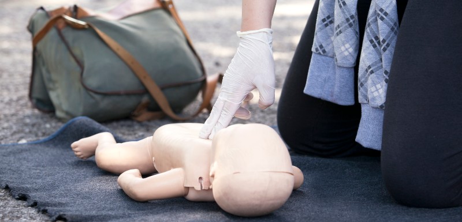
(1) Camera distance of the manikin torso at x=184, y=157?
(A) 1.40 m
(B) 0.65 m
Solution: A
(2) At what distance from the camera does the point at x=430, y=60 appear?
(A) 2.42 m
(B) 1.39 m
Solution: B
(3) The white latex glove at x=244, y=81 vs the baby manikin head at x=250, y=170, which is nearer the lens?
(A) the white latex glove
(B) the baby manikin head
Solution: B
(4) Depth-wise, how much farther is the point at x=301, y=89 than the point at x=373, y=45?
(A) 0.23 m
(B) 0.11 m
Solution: A
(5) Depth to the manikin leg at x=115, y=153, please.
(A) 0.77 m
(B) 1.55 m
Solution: B
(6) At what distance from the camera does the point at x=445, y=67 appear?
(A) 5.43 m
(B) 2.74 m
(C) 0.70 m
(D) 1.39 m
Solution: D
